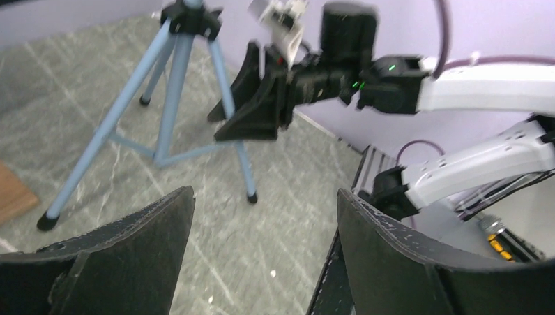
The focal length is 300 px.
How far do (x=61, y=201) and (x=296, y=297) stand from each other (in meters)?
0.352

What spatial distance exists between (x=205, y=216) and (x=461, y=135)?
0.627 m

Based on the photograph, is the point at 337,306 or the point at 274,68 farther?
the point at 337,306

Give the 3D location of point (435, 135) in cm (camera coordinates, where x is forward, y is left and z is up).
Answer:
(74.9, -39.4, 5.6)

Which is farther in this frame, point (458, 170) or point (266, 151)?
point (266, 151)

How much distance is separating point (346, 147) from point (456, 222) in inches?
13.33

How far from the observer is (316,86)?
1.250 feet

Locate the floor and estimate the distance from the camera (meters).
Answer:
[264, 199], 0.566 meters

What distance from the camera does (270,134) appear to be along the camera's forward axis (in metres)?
0.399

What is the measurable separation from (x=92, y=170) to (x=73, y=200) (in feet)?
0.187

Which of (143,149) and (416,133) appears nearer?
(143,149)

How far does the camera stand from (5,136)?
445mm

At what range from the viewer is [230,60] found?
0.862m

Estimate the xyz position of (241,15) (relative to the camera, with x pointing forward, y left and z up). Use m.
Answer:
(0.780, 0.093, 0.368)

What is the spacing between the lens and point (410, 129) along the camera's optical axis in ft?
2.517

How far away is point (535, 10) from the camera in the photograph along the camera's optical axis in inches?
22.21

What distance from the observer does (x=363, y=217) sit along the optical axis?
104mm

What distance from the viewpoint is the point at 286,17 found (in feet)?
1.036
